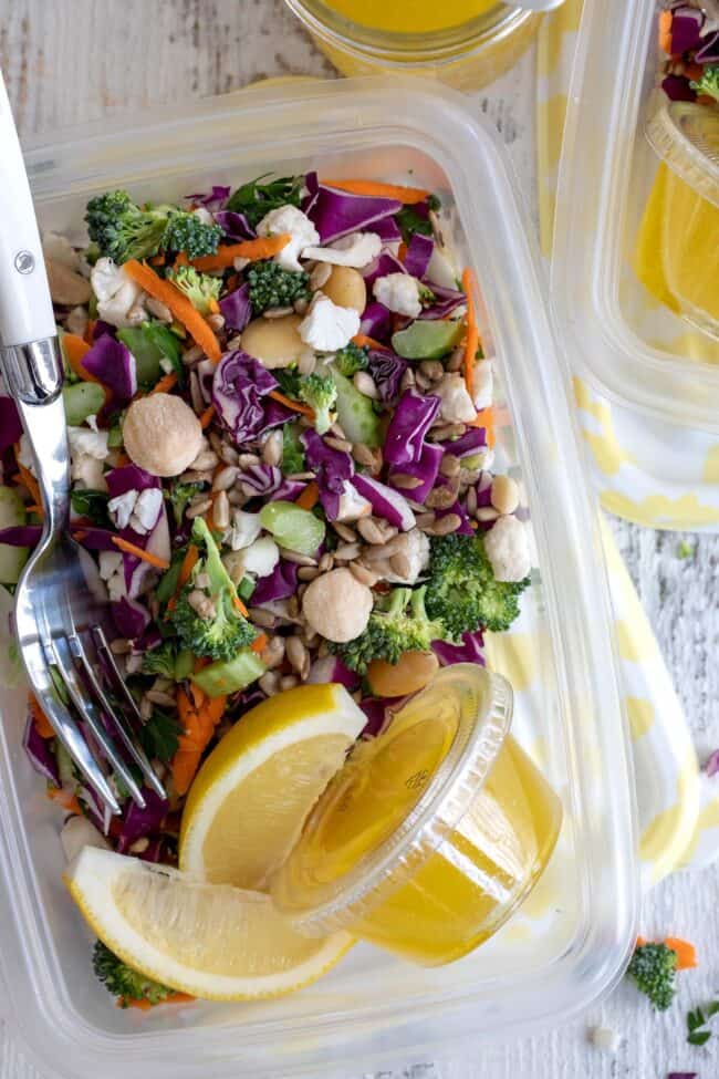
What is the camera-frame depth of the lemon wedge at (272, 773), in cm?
60.2
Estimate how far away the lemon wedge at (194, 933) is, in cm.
60.9
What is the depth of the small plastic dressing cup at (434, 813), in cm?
59.3
